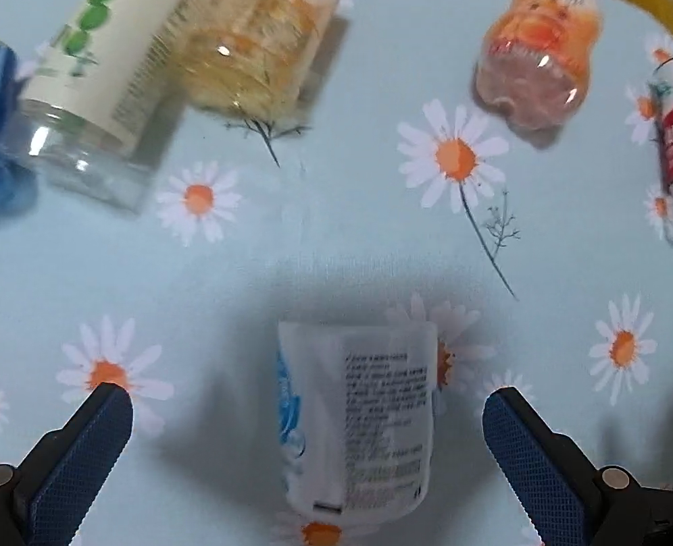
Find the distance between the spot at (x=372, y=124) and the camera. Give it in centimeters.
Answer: 20
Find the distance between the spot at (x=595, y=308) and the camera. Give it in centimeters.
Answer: 21
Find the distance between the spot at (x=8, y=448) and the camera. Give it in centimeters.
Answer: 17
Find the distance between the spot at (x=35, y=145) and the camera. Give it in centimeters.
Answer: 13
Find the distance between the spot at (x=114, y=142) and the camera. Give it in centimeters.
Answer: 15
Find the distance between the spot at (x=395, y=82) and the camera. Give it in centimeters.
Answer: 20
